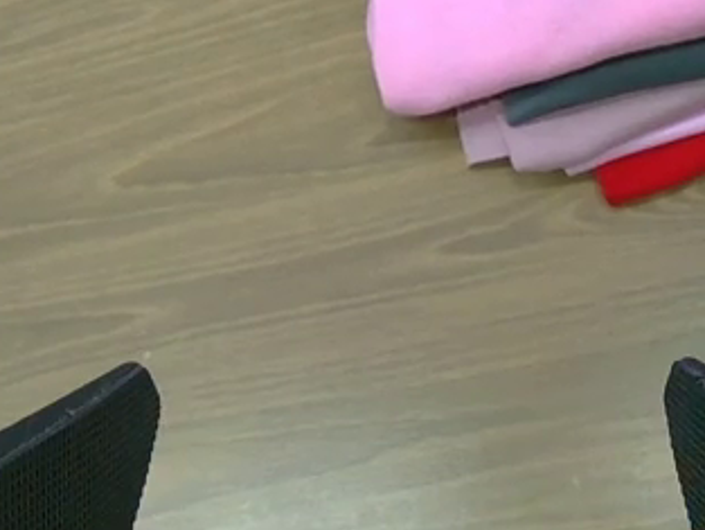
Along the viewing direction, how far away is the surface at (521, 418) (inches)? 13.4 inches.
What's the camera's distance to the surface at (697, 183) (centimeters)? 34.5 centimeters.
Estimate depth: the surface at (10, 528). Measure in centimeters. 10.6 centimeters.
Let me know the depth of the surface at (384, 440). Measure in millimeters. 356 millimeters.
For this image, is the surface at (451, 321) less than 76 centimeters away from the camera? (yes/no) Yes.
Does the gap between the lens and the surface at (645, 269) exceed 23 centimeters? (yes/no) Yes.
